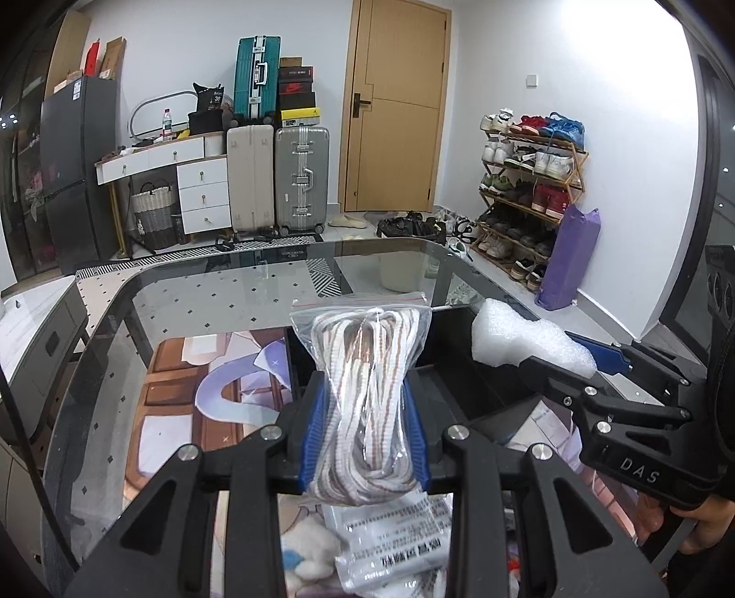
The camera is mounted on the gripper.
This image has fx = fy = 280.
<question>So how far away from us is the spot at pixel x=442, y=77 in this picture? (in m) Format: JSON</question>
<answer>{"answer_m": 1.9}</answer>
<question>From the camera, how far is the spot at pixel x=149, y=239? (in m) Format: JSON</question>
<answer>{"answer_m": 1.6}</answer>
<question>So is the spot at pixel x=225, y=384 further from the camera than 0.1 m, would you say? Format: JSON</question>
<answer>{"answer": true}</answer>
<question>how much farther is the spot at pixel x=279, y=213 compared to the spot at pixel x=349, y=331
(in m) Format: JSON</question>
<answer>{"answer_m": 1.6}</answer>
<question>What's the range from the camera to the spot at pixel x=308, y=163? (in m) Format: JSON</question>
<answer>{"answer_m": 1.6}</answer>
